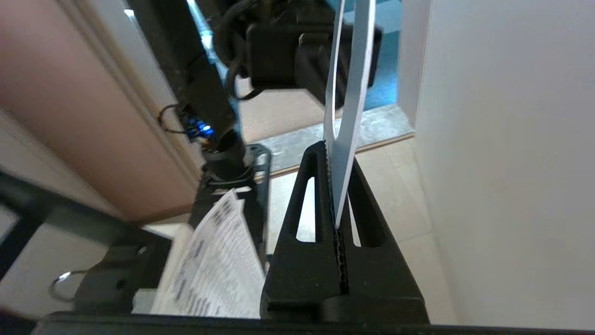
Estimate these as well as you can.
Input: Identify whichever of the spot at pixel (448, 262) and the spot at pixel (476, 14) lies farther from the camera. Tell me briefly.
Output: the spot at pixel (448, 262)
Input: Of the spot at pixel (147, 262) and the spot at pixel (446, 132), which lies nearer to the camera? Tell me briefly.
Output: The spot at pixel (147, 262) is nearer the lens.
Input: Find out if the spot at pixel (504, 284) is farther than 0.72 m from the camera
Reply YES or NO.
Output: NO
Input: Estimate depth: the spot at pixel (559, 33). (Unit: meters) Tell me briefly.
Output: About 0.347 m from the camera.
